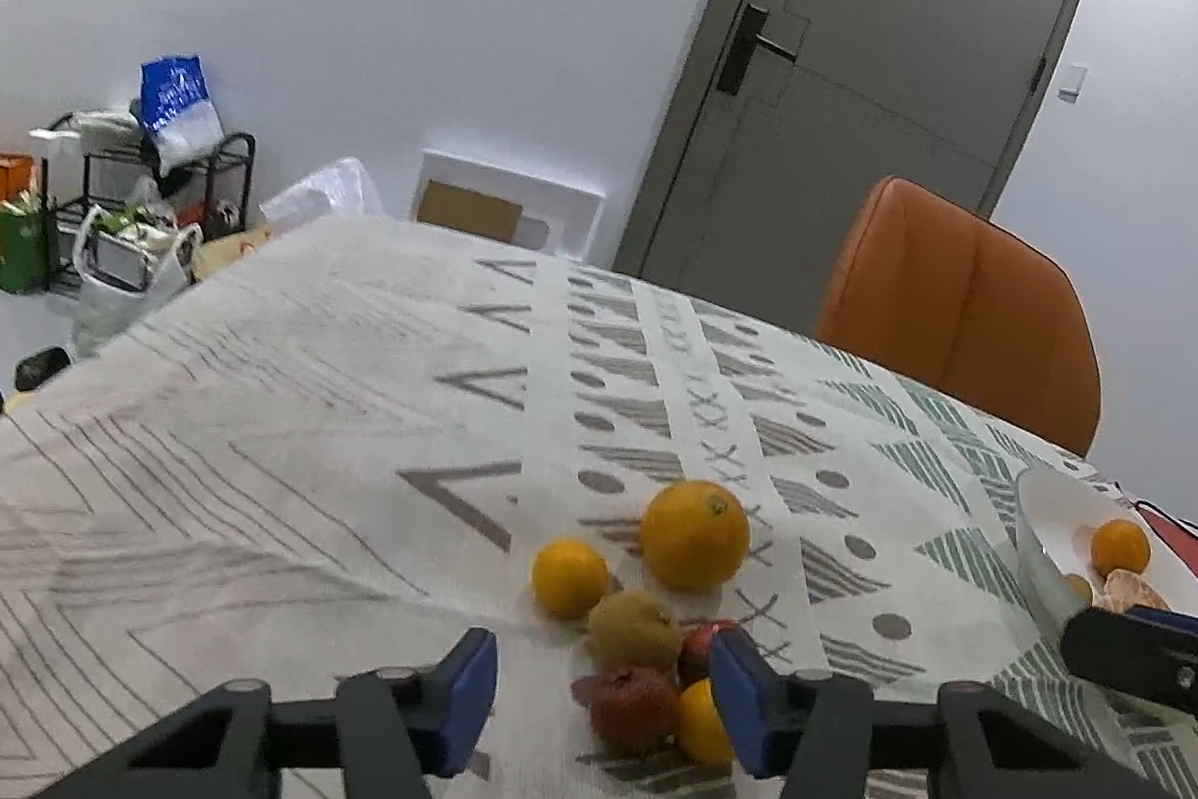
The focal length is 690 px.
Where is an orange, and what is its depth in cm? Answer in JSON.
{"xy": [694, 527], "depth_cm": 23.0}
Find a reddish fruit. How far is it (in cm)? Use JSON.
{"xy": [632, 709], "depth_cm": 17.5}
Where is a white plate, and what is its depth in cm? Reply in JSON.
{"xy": [1060, 511], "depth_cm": 37.4}
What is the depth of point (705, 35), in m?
1.36
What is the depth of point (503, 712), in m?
0.18
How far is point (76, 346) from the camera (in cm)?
127.5
